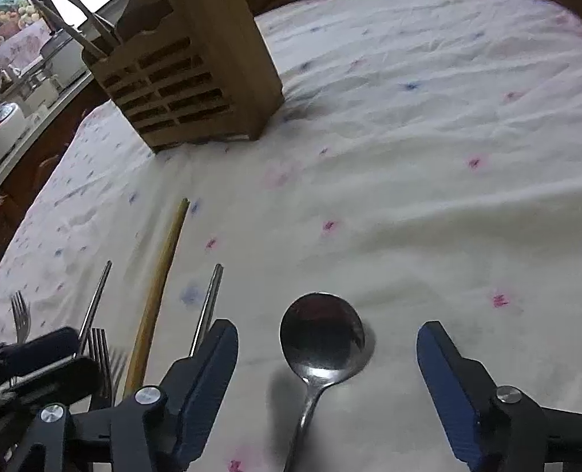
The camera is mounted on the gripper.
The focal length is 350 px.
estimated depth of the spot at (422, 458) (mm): 91
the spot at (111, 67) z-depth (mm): 250
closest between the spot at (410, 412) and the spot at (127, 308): spot at (410, 412)
